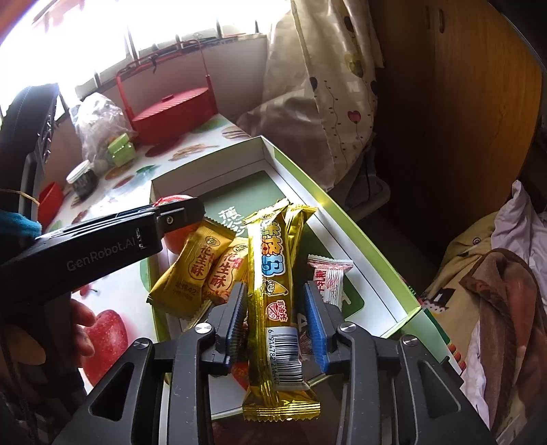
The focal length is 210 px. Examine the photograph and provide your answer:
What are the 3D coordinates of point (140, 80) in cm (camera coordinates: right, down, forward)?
(-39.6, -45.5, 41.1)

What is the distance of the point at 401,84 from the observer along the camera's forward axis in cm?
49.0

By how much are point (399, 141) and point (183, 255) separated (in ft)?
2.794

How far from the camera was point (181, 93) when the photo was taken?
0.433 m

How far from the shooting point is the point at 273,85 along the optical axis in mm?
582

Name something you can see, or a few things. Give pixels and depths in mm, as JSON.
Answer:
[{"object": "long gold snack bar", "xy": [274, 291], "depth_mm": 113}, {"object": "white-red packet", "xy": [328, 277], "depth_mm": 132}]

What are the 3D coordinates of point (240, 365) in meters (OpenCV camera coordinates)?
(-0.018, 0.072, 0.097)

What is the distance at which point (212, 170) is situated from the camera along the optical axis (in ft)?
0.805

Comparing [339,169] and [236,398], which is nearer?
[236,398]

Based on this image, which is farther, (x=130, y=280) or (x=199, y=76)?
(x=199, y=76)

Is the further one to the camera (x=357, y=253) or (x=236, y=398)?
(x=357, y=253)

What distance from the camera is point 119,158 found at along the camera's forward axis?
0.341 meters

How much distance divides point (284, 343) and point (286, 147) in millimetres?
583

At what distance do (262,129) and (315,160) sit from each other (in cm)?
19.2

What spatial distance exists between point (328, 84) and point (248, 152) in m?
0.418

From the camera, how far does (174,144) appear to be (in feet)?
1.218

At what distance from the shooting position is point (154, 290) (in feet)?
0.380

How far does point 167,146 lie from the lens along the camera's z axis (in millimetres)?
374
